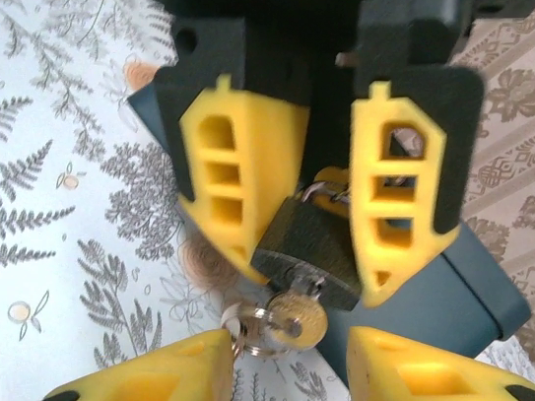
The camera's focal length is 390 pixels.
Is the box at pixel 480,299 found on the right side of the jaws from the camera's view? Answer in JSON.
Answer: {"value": true}
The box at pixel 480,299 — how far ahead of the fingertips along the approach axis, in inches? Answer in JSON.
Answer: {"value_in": 1.8}
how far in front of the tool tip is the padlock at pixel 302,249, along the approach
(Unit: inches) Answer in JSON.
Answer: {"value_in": 0.8}
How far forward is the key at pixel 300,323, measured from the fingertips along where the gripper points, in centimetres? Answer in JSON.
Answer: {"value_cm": 0.7}
